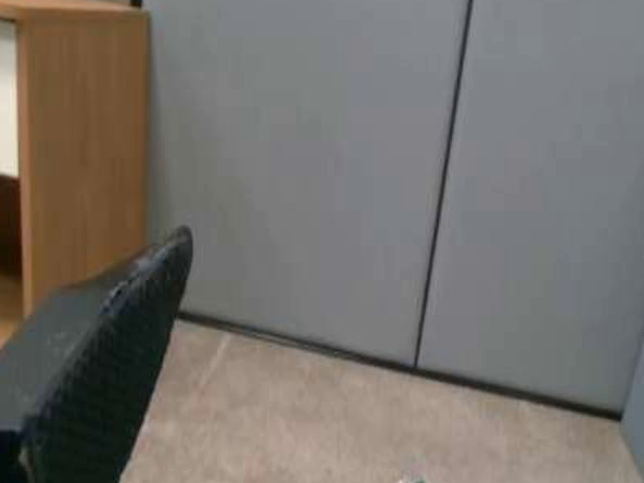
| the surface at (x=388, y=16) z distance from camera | 87.6 cm |
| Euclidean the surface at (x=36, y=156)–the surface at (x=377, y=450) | 58.3 cm |
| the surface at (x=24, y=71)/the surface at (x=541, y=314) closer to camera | The surface at (x=24, y=71) |
